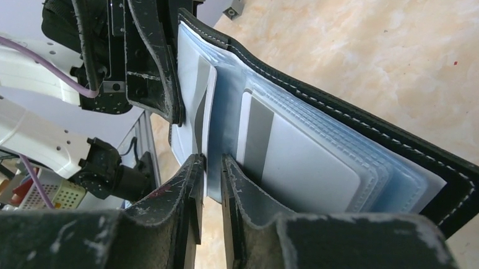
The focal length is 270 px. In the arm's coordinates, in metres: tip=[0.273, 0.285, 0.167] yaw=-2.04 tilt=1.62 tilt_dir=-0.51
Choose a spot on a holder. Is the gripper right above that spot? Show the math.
Holder: pixel (352, 127)
Going straight down, the gripper lands at: (211, 159)
Error right in the picture ≈ 0.072 m
Error up in the picture ≈ -0.021 m (as if seen from straight overhead; perspective puts the point's pixel above the landing spot)
Picture right, in the arm's axes = (cos(yaw), sin(yaw)) = (cos(-2.04), sin(-2.04)) = (-0.452, -0.892)
Picture up, in the arm's axes = (-sin(yaw), cos(yaw)) = (0.892, -0.452)
Move = error right * picture right + error up * picture up = 0.072 * (-0.452, -0.892) + (-0.021) * (0.892, -0.452) = (-0.051, -0.055) m
New position = tip + move = (0.273, 0.285) + (-0.051, -0.055) = (0.222, 0.230) m
Length of the move = sqrt((-0.051)^2 + (-0.055)^2) = 0.075 m
Lined up (within 0.02 m)? 0.075 >= 0.02, so no
